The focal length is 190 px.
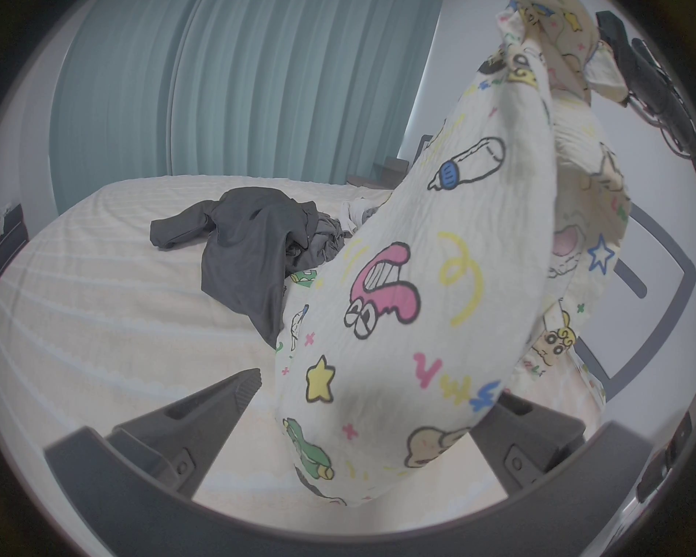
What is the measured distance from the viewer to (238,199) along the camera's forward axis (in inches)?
13.59

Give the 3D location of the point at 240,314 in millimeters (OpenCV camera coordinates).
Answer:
(-142, 48, 227)

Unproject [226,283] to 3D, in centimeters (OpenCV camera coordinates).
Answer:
(-16.1, 0.6, 22.6)

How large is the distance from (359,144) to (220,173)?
3.430 ft

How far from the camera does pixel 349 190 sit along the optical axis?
0.912 meters

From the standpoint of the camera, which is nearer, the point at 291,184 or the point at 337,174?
the point at 291,184

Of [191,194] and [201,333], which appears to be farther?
[191,194]

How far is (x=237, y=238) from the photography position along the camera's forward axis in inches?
9.77

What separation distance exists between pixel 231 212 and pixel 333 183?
4.174 feet

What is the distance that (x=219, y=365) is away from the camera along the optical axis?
0.170 meters

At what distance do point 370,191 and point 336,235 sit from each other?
46.3 centimetres

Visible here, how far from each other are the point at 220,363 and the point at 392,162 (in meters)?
1.564

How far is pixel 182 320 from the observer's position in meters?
0.193

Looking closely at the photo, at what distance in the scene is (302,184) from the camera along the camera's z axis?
0.907 meters

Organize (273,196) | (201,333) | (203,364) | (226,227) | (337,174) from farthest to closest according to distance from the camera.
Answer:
(337,174) → (273,196) → (226,227) → (201,333) → (203,364)

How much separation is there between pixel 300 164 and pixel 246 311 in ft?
4.335

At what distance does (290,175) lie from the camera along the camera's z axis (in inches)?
48.54

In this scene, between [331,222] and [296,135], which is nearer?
[331,222]

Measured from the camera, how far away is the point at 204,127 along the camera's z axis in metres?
0.834

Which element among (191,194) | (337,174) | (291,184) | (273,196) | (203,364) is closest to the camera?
(203,364)

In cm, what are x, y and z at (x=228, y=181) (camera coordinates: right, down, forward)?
(-56.0, -45.2, 73.5)

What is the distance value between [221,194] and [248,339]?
0.640 m

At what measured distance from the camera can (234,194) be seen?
0.362m
